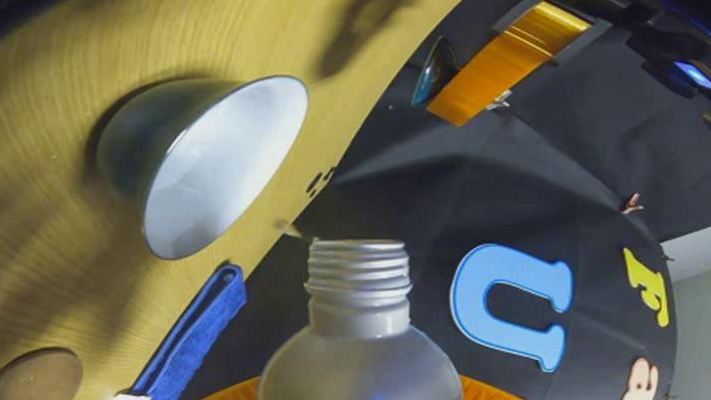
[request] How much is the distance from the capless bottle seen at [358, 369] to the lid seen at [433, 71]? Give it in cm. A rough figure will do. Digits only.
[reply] 20
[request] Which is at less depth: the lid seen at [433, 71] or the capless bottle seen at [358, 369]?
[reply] capless bottle
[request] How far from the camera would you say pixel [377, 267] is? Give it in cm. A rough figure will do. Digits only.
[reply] 9
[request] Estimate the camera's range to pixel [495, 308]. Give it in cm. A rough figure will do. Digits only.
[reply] 56
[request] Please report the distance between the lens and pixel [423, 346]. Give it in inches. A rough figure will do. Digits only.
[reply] 3
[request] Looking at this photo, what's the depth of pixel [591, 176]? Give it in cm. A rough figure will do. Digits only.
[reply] 63
